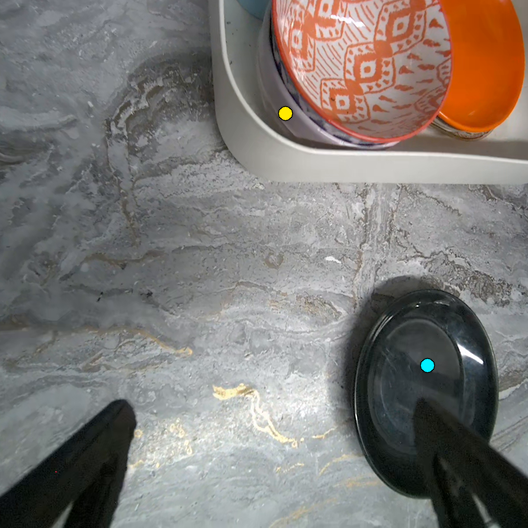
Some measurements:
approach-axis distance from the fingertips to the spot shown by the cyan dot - 123 mm
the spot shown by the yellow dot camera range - 173 mm
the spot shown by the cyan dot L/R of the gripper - Right
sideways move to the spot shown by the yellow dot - 8 mm right
